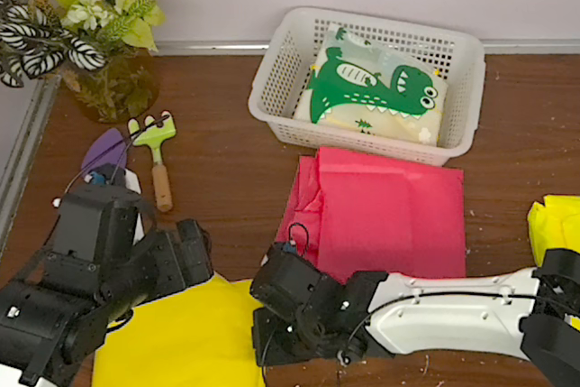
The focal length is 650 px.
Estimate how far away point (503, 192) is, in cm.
101.6
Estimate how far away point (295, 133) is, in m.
1.05
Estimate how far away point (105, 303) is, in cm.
54.0
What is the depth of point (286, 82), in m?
1.14
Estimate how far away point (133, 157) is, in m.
1.08
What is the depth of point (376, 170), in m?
1.01
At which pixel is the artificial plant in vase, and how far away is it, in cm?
(82, 12), 96.7 cm
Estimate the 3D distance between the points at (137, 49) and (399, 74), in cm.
43.3
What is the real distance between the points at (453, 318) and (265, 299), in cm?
22.5
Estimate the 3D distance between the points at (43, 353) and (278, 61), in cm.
69.2
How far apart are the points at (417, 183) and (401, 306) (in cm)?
40.4
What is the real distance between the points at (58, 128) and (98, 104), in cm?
9.0
